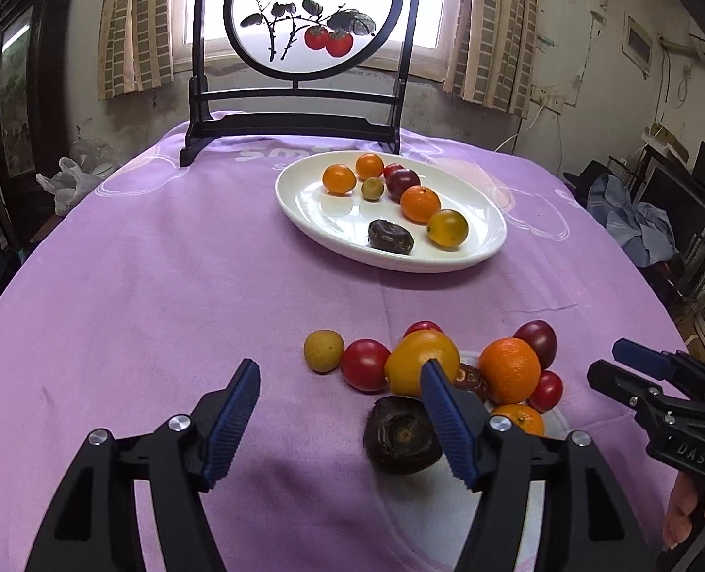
<question>Point (228, 200): how much farther than point (286, 484)?
A) 332 mm
B) 183 mm</question>
<answer>B</answer>
<question>How far from the camera would you say point (294, 405) is?
A) 37 mm
B) 165 mm
C) 78 mm</question>
<answer>B</answer>
<question>Is distance camera to point (88, 324) smaller than 100 mm?
A) No
B) Yes</question>
<answer>A</answer>
<question>between point (357, 50) and point (384, 321) which is further from camera
A) point (357, 50)
B) point (384, 321)</question>
<answer>A</answer>
<question>From where this photo was taken, how far away is point (346, 140)?
A) 499 mm
B) 721 mm</question>
<answer>A</answer>
<question>distance from point (357, 50) to point (384, 321)?
A) 196 mm
B) 392 mm</question>
<answer>B</answer>
